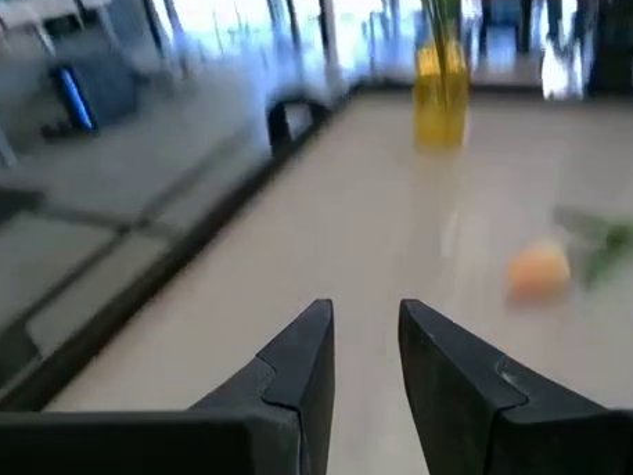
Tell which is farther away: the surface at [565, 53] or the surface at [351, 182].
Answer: The surface at [565, 53].
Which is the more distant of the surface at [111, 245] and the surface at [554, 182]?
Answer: The surface at [111, 245].
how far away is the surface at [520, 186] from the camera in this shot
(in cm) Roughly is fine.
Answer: 46cm.
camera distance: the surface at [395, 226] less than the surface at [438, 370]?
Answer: No.
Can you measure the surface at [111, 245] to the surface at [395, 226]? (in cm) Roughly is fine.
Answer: 186cm.
